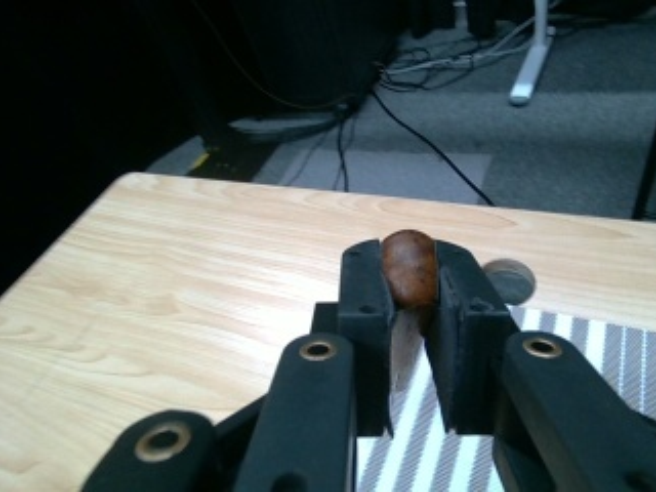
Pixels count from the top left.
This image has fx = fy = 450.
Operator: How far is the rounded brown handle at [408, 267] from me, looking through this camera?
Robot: ~9.1 centimetres
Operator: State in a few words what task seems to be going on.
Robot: Gripping a brown-ended object above a table
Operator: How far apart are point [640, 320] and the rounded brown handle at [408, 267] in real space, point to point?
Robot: ~30.2 centimetres
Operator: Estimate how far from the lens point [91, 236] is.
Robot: ~58.4 centimetres
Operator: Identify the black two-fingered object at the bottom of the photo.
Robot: It is a robotic gripper.
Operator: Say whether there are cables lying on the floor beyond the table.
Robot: Yes, there are cables lying on the floor.
